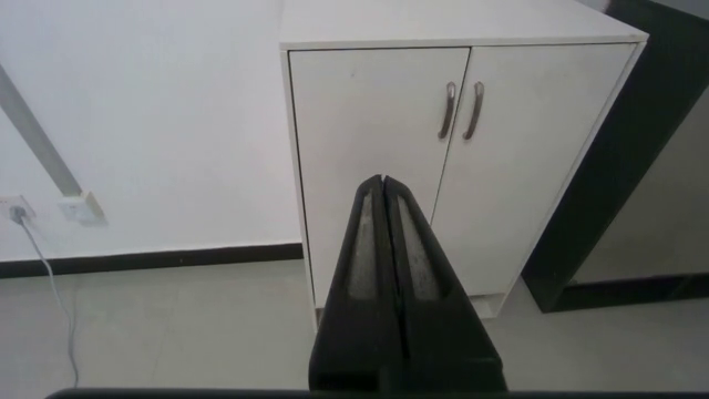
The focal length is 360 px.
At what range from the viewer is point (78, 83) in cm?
73.3

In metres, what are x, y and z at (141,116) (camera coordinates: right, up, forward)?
(-0.467, 0.191, 0.794)

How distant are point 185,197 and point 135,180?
0.12 m

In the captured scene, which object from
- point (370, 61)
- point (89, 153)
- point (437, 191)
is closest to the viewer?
point (370, 61)

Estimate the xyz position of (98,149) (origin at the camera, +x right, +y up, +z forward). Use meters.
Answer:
(-0.591, 0.127, 0.833)

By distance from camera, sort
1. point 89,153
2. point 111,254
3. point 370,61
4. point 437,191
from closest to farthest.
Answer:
1. point 370,61
2. point 437,191
3. point 89,153
4. point 111,254

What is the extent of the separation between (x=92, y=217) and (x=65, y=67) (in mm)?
401

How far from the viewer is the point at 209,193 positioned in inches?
37.64

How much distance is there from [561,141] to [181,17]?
0.72m

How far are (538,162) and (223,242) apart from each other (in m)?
0.86

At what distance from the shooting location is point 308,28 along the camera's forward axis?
19.34 inches

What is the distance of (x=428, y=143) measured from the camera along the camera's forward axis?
1.919 ft

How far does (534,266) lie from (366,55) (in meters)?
0.88

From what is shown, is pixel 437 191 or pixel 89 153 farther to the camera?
pixel 89 153

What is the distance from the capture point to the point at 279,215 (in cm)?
103.8

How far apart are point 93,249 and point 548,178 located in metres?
1.20

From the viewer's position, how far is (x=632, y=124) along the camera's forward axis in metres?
0.71

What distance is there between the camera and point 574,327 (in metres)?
1.04

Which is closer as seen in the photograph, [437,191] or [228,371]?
[437,191]

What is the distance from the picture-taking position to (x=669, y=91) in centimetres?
63.6

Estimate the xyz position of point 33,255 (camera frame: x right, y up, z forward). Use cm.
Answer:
(-92.2, -14.9, 103.8)

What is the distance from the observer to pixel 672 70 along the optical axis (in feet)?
2.06

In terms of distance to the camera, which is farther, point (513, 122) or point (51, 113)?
point (51, 113)
